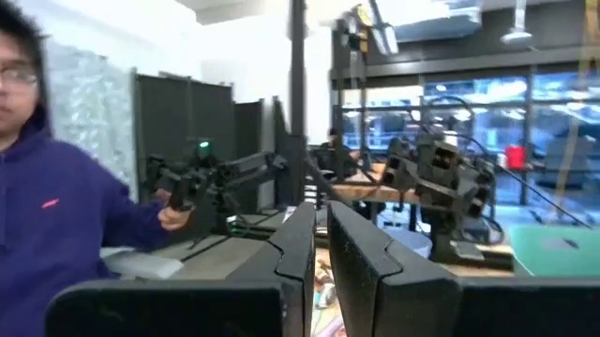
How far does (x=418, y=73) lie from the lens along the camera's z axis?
424.7 centimetres

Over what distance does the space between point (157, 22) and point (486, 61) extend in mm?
4063

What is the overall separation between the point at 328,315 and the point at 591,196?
4.857m

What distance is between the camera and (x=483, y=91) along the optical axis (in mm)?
4022

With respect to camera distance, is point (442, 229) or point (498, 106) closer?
point (442, 229)

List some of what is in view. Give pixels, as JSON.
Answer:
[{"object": "purple hoodie", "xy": [65, 215]}]

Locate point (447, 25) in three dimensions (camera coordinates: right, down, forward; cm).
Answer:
(195.0, -184.2, 395.0)

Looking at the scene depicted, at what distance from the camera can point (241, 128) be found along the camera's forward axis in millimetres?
3528

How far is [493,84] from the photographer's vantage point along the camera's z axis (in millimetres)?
3975

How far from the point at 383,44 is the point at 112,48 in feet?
10.959

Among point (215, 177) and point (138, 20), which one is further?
point (138, 20)

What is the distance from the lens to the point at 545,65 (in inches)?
148.62

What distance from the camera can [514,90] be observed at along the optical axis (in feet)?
12.820

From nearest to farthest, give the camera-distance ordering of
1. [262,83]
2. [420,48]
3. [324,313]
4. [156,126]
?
[324,313] → [156,126] → [262,83] → [420,48]

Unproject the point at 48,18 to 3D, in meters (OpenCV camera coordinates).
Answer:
(-1.990, -1.182, 2.404)

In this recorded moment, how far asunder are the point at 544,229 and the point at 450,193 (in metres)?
0.209

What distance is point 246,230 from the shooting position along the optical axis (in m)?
0.929

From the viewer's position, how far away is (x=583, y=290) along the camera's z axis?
34 mm
